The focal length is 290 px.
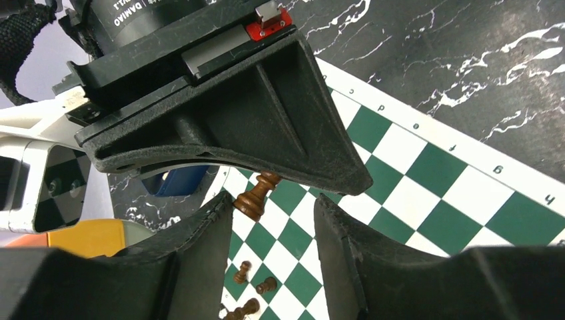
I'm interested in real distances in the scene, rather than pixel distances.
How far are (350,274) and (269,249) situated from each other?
29.0 centimetres

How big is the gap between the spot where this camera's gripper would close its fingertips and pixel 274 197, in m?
0.20

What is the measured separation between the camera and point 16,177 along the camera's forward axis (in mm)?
120

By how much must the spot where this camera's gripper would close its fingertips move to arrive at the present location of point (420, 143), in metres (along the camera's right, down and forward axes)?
(0.135, -0.035, 0.115)

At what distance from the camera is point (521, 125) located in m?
0.23

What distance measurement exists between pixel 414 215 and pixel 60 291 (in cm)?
27.8

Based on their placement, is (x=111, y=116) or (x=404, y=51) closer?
(x=111, y=116)

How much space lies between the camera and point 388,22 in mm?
286

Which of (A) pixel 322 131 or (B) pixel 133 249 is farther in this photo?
(A) pixel 322 131

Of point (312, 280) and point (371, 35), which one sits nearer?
point (371, 35)

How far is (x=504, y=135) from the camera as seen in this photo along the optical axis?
0.757 ft

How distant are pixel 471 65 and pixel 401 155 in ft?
0.31

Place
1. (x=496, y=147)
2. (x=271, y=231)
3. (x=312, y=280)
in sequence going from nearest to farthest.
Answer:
(x=496, y=147)
(x=312, y=280)
(x=271, y=231)

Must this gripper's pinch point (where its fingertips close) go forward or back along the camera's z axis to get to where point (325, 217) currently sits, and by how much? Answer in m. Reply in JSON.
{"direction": "back", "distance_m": 0.039}

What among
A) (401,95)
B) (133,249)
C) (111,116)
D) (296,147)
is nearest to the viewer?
(133,249)

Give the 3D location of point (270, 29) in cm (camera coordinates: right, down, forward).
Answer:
(-0.3, -5.6, 12.0)

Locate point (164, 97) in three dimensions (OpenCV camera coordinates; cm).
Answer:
(-4.4, -2.6, 11.3)

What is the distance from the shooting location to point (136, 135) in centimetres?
11.3

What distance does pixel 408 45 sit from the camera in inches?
10.82

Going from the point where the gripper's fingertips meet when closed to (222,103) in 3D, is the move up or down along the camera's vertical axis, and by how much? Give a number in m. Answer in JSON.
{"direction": "up", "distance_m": 0.043}

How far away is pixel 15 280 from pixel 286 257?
0.33 m

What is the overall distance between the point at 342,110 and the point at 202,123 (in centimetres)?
21.5

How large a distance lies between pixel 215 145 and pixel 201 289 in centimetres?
5.9

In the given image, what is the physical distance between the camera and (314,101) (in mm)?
134

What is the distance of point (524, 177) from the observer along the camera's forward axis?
0.729 ft

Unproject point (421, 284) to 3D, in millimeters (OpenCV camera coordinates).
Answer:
(23, 19, 45)

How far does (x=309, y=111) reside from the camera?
0.14 m
